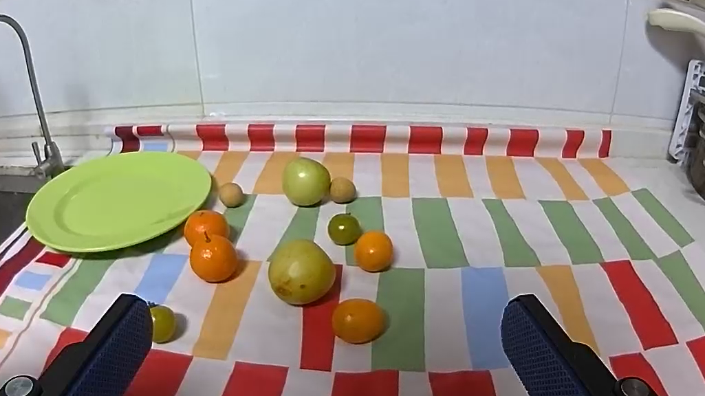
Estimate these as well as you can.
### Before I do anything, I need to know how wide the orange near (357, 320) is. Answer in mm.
37 mm

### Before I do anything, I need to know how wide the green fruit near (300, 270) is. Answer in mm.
48 mm

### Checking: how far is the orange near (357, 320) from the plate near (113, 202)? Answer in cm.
31.9 cm

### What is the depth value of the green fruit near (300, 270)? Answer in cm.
29.3 cm

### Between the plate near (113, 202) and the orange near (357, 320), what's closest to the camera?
the orange

